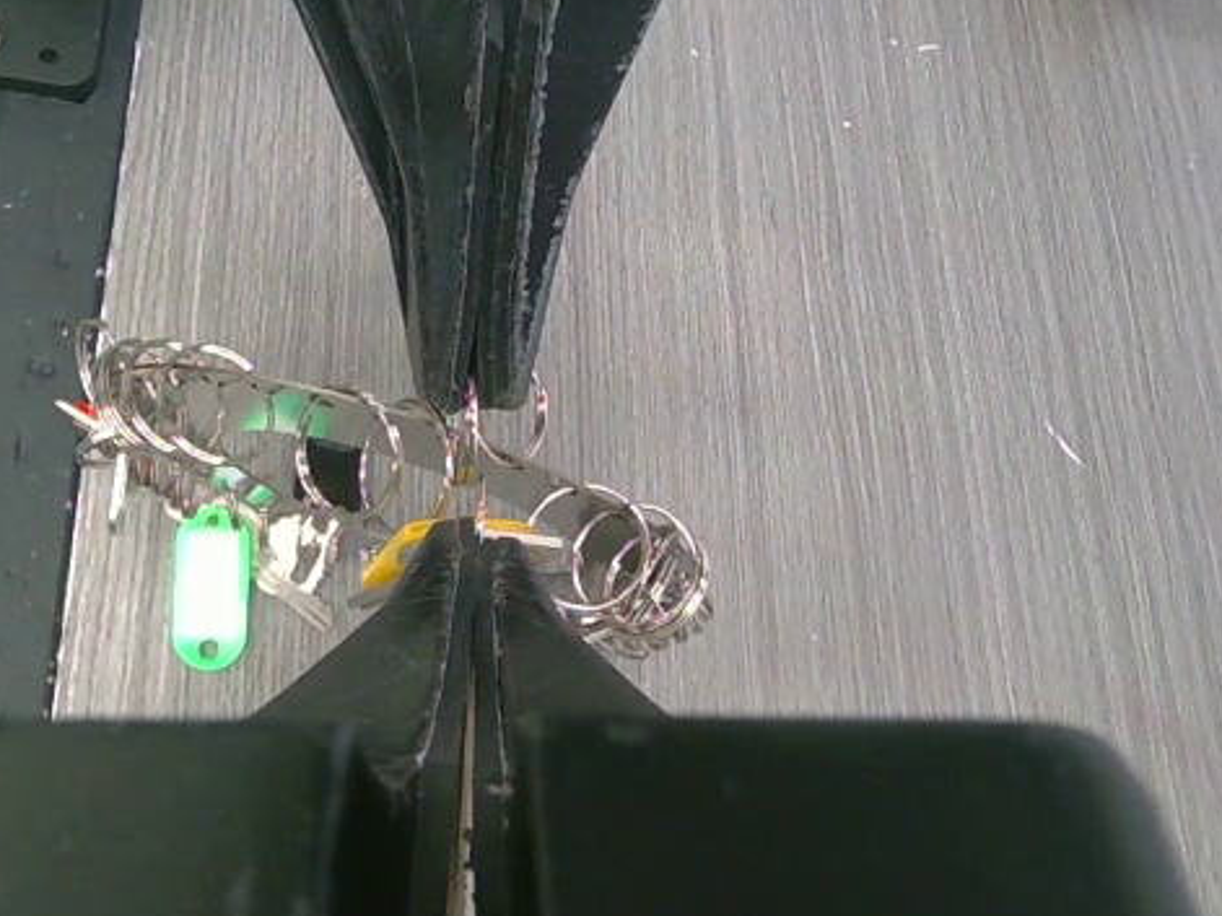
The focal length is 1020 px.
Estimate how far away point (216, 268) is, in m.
0.341
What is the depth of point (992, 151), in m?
0.442
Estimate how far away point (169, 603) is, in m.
0.309
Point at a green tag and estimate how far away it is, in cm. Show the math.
Location: (206, 587)
Edges: (172, 587), (249, 592)
Apparent size = sqrt((249 - 172)^2 + (592 - 587)^2) = 77 px
Physical size ≈ 2.3 cm
Distance = focal length * physical size / apparent size = 1020 * 2.3 / 77 = 30.5 cm
